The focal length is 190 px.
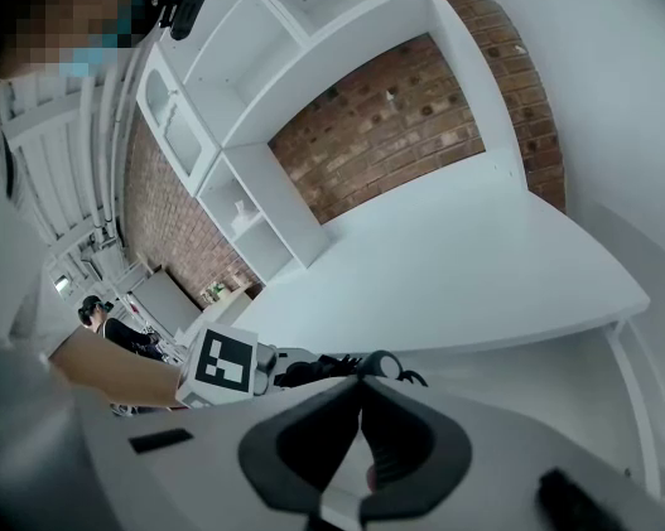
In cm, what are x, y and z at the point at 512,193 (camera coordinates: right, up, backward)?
(42.2, 18.4, -32.3)

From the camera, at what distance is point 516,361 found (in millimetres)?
178

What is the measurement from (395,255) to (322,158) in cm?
59.9

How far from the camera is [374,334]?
26.7 cm

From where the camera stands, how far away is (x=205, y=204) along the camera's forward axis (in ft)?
2.473

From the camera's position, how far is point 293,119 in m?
0.719

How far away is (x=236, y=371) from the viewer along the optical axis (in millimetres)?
156

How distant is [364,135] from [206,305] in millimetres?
2555

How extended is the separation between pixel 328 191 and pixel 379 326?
0.730 m

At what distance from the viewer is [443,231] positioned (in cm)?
38.2

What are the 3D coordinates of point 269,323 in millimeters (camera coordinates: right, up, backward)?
(-187, -167, -536)

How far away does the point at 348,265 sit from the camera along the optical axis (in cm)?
53.3

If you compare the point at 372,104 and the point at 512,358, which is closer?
the point at 512,358

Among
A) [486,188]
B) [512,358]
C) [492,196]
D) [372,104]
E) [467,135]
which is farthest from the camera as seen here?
[372,104]

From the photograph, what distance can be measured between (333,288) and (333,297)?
0.040 m

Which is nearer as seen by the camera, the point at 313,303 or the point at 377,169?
the point at 313,303

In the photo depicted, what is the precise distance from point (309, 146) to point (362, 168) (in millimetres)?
253

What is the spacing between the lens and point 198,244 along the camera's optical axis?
5.006ft

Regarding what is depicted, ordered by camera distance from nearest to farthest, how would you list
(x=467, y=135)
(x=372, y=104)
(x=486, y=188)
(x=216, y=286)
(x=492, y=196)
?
(x=492, y=196)
(x=486, y=188)
(x=467, y=135)
(x=372, y=104)
(x=216, y=286)

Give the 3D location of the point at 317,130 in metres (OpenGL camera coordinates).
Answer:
(-0.076, 0.562, -0.716)

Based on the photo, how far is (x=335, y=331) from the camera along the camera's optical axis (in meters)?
0.332

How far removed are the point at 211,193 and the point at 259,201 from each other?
0.327 meters

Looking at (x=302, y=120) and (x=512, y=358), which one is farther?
(x=302, y=120)
